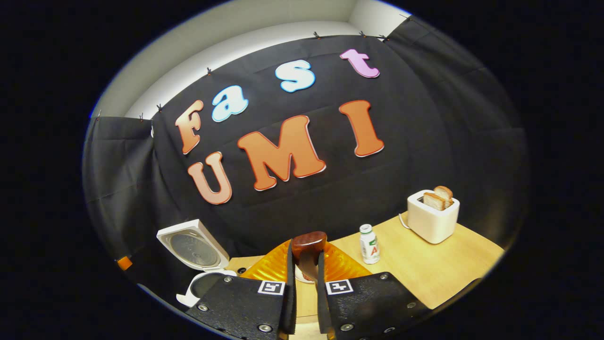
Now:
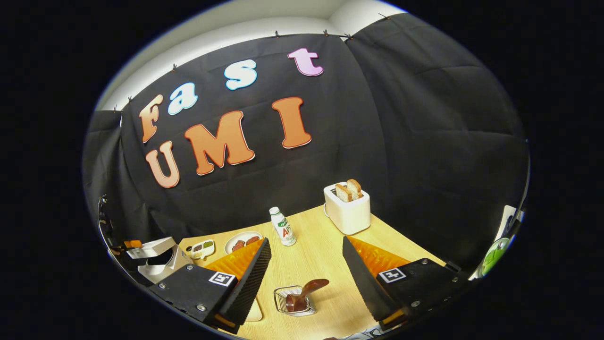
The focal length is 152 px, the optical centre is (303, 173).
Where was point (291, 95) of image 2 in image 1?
[357, 98]
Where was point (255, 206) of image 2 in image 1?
[326, 222]
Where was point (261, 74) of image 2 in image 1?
[318, 75]
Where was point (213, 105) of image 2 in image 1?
[270, 109]
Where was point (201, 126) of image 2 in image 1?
[258, 134]
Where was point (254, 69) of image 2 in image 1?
[309, 69]
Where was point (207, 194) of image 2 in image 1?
[268, 211]
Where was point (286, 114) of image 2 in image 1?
[356, 118]
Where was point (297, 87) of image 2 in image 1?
[360, 89]
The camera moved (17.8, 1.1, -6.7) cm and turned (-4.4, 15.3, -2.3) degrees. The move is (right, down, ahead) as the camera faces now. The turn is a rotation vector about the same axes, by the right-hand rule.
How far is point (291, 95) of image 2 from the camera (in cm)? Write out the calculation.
Match in image 1: (357, 98)
Lens distortion: too large to triangulate
Depth by eye ≈ 73.7 cm
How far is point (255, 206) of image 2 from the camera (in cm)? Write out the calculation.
Match in image 1: (326, 222)
Lens distortion: too large to triangulate
Depth by eye ≈ 82.2 cm
